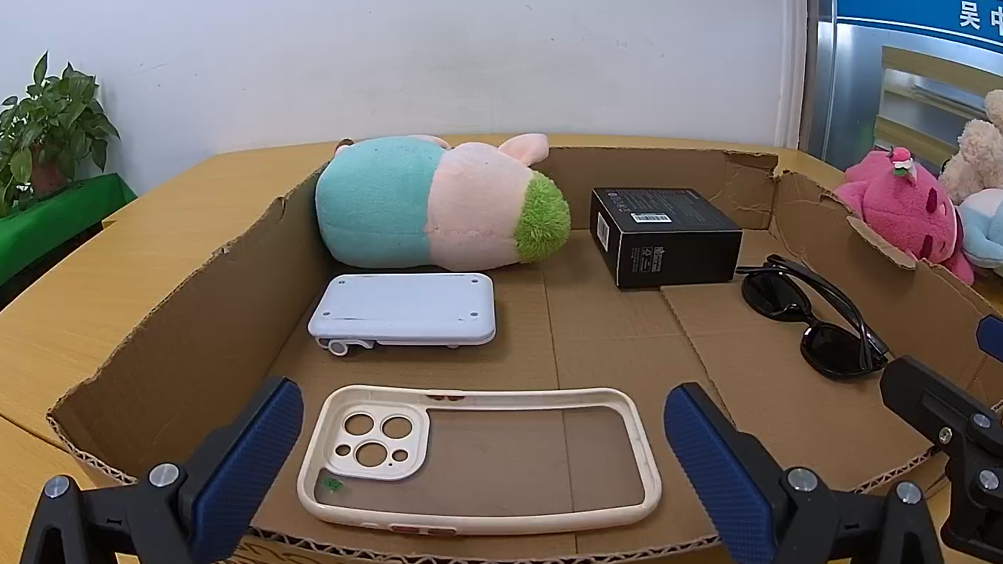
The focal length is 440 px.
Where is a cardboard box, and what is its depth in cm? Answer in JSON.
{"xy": [230, 327], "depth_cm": 19.9}
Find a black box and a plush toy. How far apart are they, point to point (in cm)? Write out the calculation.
Black box: at (657, 237), depth ≈ 28.8 cm
Plush toy: at (406, 201), depth ≈ 28.9 cm
Gap across the image ≈ 17.3 cm
Depth gap = 28.9 − 28.8 = 0.1 cm
Total distance = √(gap across the image² + depth gap²) = √(17.3² + 0.1²) = 17.3 cm
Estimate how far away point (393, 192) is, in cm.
28.8
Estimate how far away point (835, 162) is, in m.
0.776
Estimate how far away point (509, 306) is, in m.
0.292
